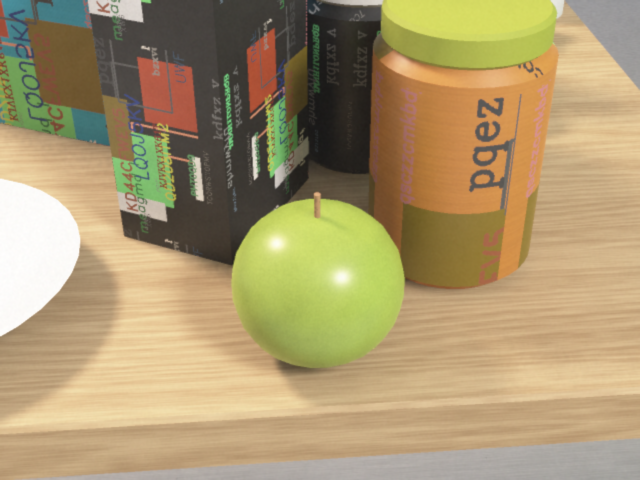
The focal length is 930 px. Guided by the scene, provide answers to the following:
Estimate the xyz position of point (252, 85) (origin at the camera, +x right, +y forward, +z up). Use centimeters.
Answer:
(-3.0, 41.5, 6.9)

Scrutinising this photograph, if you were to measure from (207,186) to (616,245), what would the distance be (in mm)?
201

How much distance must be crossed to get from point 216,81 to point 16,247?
13.5cm

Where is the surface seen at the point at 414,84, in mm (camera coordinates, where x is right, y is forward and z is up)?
(38, 369, 62)

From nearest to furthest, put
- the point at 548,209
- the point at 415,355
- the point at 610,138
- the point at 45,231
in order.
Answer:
the point at 415,355 < the point at 45,231 < the point at 548,209 < the point at 610,138

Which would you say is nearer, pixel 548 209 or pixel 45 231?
pixel 45 231

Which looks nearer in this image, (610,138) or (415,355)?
(415,355)

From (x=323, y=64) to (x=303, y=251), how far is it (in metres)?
0.158

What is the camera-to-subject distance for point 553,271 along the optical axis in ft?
1.429

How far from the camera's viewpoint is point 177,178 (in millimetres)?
424

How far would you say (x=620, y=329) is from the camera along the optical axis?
1.316 ft

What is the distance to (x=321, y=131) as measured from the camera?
496mm

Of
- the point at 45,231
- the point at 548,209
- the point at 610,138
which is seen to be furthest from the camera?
the point at 610,138

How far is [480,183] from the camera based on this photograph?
1.266 ft

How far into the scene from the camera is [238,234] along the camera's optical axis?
438mm

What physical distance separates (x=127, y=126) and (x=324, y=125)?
0.116m

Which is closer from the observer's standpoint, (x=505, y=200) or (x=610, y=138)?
(x=505, y=200)

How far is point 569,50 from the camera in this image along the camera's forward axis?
2.122ft

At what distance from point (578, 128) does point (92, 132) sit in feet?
0.939

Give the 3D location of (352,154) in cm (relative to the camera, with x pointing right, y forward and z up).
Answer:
(1.7, 49.6, 4.6)

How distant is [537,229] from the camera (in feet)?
1.524

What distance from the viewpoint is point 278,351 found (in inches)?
14.13

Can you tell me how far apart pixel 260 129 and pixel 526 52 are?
0.433 feet
